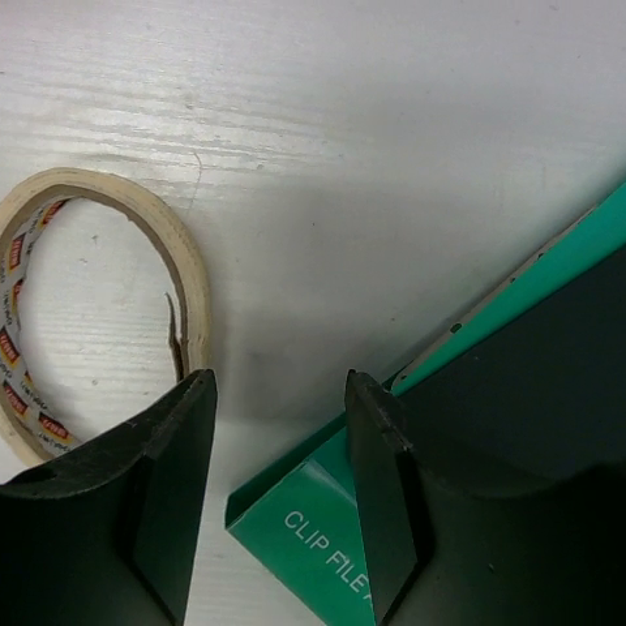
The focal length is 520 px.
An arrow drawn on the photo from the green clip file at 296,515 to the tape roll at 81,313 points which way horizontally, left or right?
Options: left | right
left

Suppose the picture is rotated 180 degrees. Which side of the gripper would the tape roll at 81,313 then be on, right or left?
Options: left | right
right

